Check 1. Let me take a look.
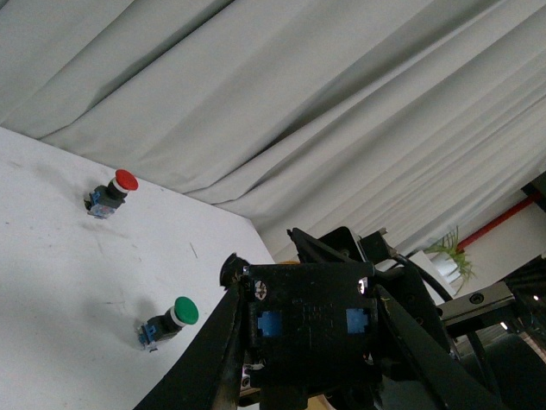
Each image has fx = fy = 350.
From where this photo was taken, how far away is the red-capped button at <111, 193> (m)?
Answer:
0.495
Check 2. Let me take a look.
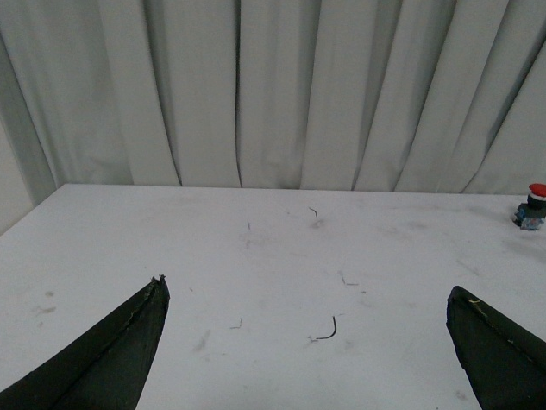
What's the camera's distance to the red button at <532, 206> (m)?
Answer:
0.583
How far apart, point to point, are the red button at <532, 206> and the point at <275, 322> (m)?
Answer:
0.494
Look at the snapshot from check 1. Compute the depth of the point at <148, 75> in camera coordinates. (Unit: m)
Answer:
0.480
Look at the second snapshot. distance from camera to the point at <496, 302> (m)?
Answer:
0.452
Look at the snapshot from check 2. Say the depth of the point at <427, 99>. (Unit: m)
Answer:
0.581
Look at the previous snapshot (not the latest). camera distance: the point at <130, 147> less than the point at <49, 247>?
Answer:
No.
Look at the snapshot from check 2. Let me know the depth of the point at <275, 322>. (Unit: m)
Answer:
0.411
